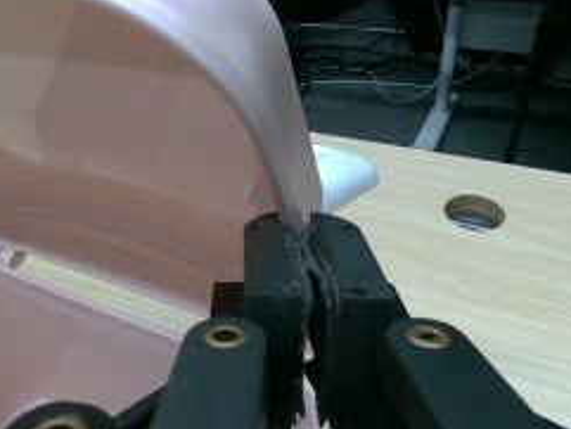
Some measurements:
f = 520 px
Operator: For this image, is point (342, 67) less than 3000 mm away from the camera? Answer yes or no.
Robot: Yes.
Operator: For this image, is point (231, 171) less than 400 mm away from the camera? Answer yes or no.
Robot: Yes.
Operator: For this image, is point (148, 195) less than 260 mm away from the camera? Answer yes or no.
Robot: Yes.
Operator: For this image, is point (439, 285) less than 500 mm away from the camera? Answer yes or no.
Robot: Yes.
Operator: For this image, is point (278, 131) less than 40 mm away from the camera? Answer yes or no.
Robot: No.
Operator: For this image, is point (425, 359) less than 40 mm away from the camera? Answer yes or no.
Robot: No.
